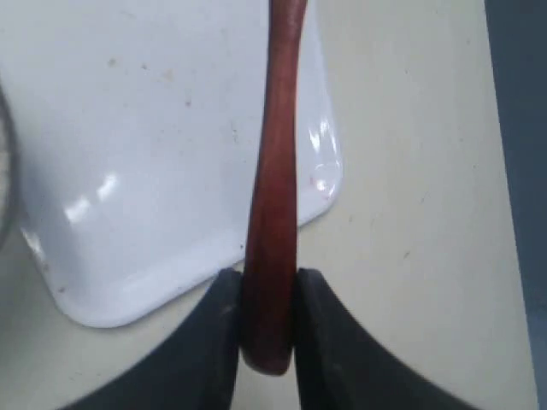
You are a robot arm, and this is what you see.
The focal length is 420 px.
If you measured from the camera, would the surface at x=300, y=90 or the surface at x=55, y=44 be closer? Comparing the surface at x=300, y=90 and the surface at x=55, y=44, the smaller distance from the camera belongs to the surface at x=55, y=44.
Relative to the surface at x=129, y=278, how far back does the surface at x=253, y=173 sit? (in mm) The camera's distance to the surface at x=253, y=173 is greater than its distance to the surface at x=129, y=278 by 39 millimetres.
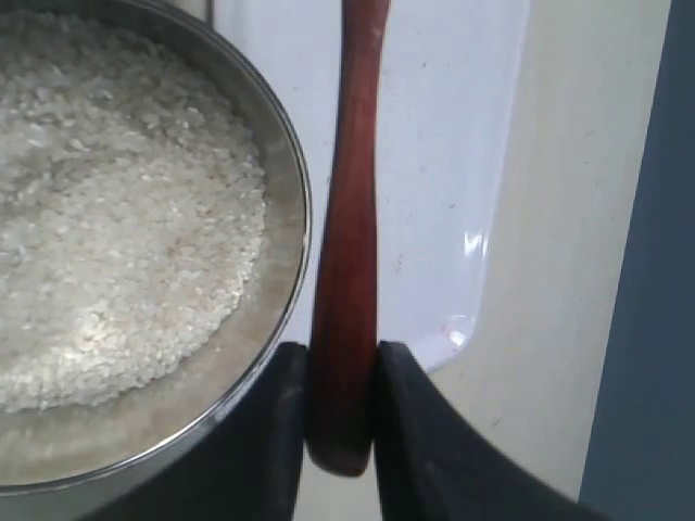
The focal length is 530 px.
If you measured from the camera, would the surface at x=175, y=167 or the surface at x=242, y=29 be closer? Comparing the surface at x=175, y=167 and the surface at x=242, y=29, the smaller distance from the camera belongs to the surface at x=175, y=167.
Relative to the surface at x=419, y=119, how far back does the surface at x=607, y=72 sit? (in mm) The camera's distance to the surface at x=607, y=72 is greater than its distance to the surface at x=419, y=119 by 112 millimetres.
